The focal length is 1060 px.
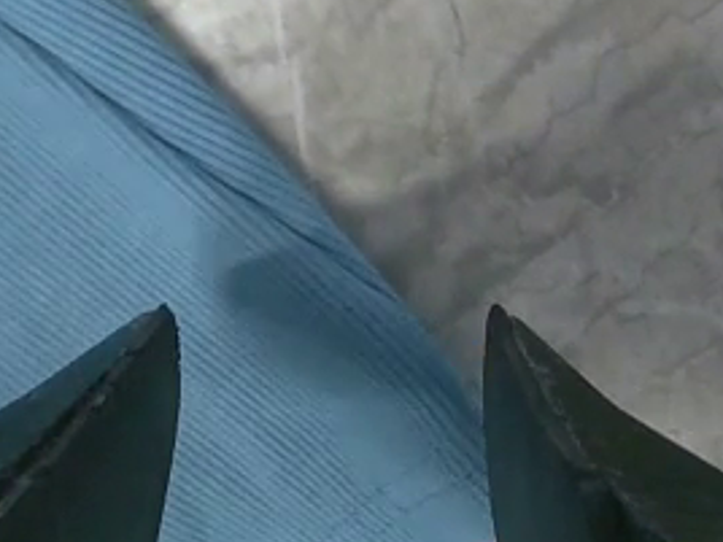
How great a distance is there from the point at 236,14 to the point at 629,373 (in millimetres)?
79

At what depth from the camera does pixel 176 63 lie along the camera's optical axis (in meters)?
0.155

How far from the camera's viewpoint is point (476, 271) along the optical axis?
0.159 meters

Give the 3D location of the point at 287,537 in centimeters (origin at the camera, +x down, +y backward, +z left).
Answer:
(4.5, -18.0, 1.2)

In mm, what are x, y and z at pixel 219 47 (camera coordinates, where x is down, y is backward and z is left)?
(-33, -153, 21)

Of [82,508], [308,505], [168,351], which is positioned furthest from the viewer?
[308,505]

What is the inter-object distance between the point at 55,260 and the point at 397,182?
58 millimetres

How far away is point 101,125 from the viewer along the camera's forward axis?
0.161m

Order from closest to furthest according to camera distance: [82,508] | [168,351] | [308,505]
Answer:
[82,508] → [168,351] → [308,505]

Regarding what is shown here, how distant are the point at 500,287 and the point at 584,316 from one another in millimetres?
13

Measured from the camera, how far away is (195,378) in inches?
6.79

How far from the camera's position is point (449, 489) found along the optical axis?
0.170 metres

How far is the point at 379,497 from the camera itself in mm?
174

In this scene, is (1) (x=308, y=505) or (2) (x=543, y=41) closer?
(2) (x=543, y=41)

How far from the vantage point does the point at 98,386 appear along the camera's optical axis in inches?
4.46

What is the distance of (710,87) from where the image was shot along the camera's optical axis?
0.468ft

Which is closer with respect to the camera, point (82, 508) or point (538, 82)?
point (82, 508)

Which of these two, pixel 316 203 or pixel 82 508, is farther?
pixel 316 203

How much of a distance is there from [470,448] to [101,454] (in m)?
0.074

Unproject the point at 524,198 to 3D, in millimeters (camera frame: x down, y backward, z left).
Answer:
(-11, -153, -24)

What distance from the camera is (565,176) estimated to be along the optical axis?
151 millimetres

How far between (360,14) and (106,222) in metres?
0.053

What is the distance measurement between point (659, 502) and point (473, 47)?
80 mm
